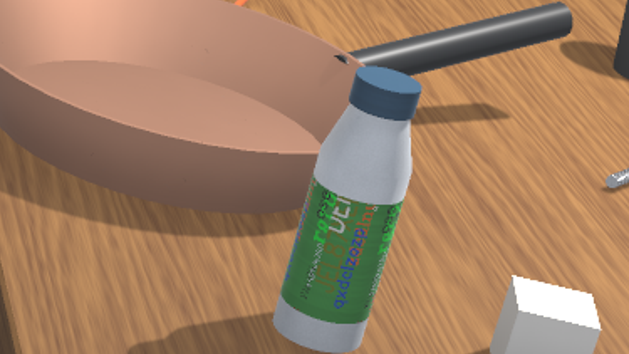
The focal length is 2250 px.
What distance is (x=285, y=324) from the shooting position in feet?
3.349

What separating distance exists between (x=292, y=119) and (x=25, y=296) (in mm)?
320

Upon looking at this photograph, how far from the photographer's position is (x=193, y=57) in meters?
1.304

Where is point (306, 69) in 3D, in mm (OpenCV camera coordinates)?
(-5, -61, 1288)

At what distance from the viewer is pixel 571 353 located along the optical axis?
1028mm

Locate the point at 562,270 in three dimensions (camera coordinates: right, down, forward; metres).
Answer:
(0.129, 0.049, 1.183)

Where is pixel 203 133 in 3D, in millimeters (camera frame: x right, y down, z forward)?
(-60, -24, 1223)

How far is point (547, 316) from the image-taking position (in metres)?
1.022

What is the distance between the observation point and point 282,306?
1.023 m

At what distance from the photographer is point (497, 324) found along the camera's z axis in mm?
1064

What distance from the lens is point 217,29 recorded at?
4.289 ft

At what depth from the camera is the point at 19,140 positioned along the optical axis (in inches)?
45.21

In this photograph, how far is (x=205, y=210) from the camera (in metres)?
1.134
